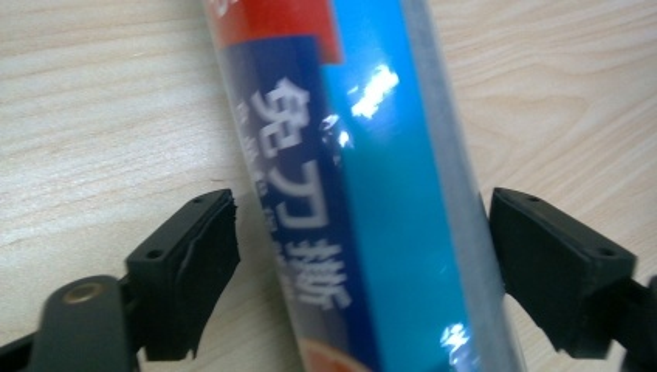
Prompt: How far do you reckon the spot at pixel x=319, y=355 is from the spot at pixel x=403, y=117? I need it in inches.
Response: 2.2 in

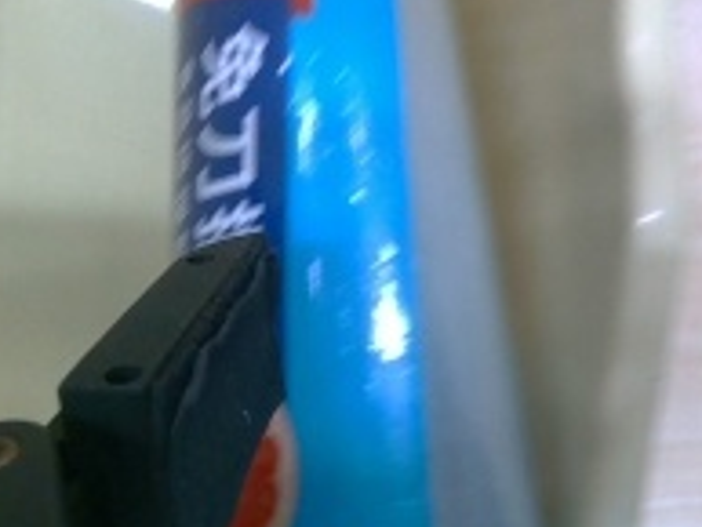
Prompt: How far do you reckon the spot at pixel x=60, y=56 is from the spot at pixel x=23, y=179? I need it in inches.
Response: 1.6 in

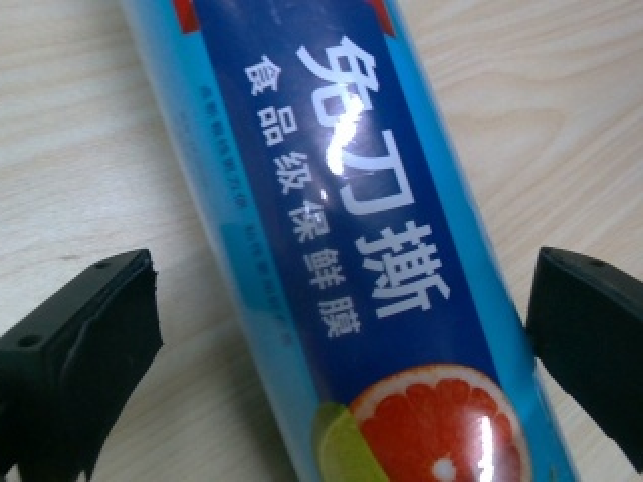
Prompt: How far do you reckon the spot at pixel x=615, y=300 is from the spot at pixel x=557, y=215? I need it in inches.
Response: 4.4 in

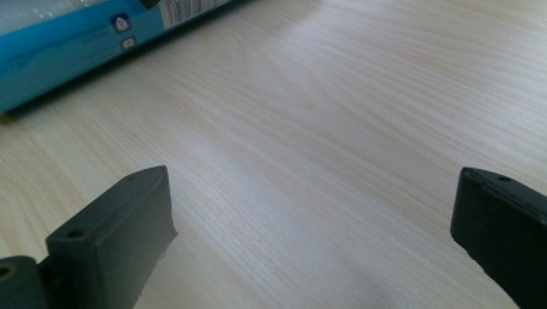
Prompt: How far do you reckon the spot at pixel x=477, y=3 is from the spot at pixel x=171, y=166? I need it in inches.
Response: 11.1 in

